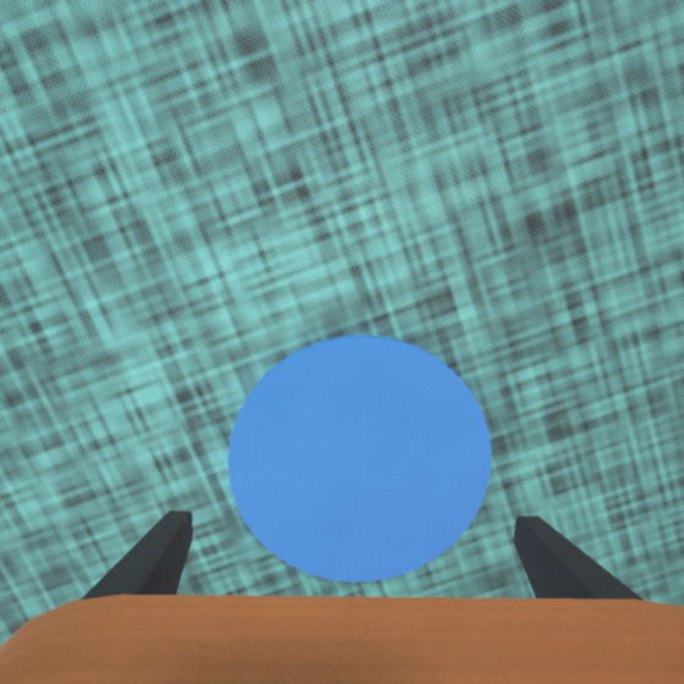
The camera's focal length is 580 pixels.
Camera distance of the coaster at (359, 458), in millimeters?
Maybe 204 millimeters.
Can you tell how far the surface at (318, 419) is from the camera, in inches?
The camera is 7.9 inches from the surface at (318, 419).
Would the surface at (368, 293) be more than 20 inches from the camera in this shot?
No
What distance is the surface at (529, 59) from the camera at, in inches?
7.1 inches.
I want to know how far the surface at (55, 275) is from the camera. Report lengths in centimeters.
19.0 centimeters from the camera.
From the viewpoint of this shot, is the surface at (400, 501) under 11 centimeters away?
No
